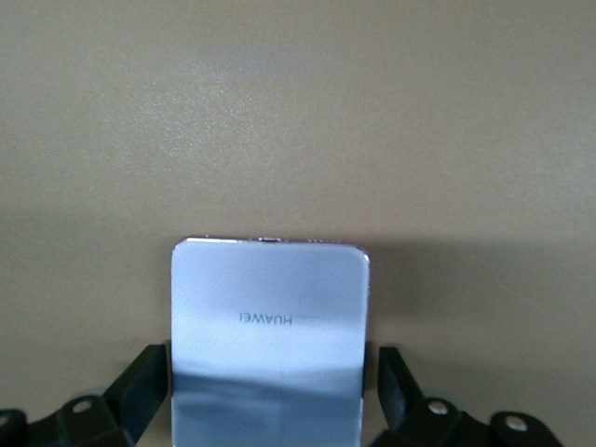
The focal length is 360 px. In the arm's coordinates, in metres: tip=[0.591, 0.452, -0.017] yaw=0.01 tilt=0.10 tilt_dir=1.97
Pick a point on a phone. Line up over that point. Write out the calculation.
Phone: at (270, 326)
Spot straight below the gripper: (276, 356)
Offset right in the image ≈ 0.001 m
Offset up in the image ≈ 0.023 m
Image right, in the arm's axes = (cos(yaw), sin(yaw)) = (cos(0.01), sin(0.01)) = (1.000, 0.010)
Image up, in the arm's axes = (-sin(yaw), cos(yaw)) = (-0.010, 1.000)
Move = offset right × image right + offset up × image up = 0.001 × (1.000, 0.010) + 0.023 × (-0.010, 1.000) = (0.001, 0.023) m
Target = tip + move = (0.591, 0.452) + (0.001, 0.023) = (0.592, 0.475) m
Length of the move = √(0.001² + 0.023²) = 0.023 m
Lined up to begin with (within 0.02 m)? 0.023 ≥ 0.02, so no
